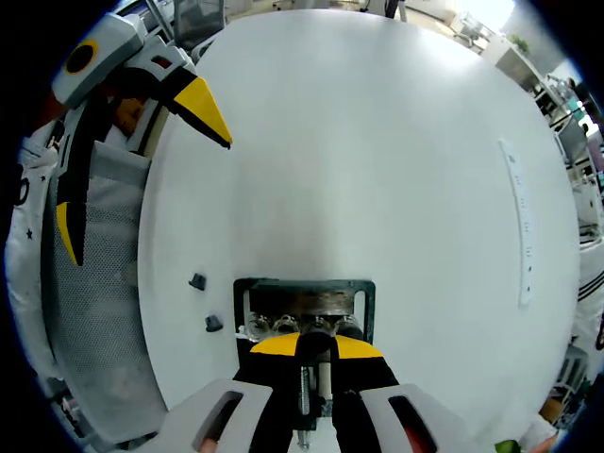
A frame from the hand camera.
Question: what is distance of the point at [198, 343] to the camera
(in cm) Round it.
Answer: 18 cm.

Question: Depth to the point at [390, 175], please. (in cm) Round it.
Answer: 20 cm.

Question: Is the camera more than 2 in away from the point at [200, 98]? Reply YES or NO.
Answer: YES.

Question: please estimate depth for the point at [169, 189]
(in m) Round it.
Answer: 0.20 m.

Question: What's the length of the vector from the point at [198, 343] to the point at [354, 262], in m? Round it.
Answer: 0.20 m.

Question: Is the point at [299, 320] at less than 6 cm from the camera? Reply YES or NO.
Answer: NO.

